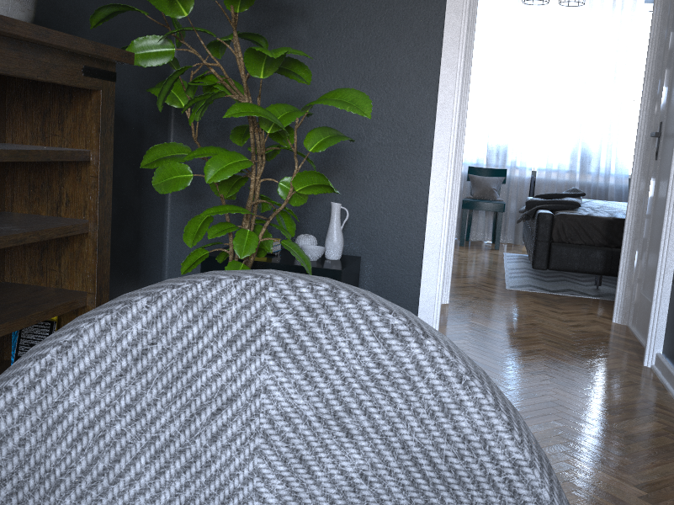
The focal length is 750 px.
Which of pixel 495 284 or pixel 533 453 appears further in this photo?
pixel 495 284

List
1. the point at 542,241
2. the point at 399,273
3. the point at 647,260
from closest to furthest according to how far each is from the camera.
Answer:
the point at 399,273 → the point at 647,260 → the point at 542,241

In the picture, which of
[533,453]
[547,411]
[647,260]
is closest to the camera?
[533,453]

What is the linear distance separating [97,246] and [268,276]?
6.41 feet

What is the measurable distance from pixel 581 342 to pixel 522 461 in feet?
11.7

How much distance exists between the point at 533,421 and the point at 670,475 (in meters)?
0.50

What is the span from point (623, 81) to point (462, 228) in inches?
86.8

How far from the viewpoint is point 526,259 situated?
6.87 metres

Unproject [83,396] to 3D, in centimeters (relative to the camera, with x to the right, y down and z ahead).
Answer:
(-19, 11, 55)

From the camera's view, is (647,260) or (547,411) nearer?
(547,411)

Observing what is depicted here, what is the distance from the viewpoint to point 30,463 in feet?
1.73

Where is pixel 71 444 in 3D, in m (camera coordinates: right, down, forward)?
(-0.19, 0.14, 0.54)

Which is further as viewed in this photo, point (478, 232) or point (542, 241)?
point (478, 232)

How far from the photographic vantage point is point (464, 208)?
7472 millimetres

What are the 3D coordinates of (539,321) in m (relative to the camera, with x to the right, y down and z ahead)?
(1.17, 0.40, 4.31)

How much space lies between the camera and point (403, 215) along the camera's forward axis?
12.0 ft

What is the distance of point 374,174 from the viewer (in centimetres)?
367

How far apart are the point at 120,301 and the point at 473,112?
7660mm

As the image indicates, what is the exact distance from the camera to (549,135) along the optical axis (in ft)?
25.5

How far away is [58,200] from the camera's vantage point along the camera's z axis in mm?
2496

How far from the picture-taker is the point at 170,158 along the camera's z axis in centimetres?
297

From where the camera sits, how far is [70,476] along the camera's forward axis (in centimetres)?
54

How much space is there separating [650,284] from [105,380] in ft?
12.8
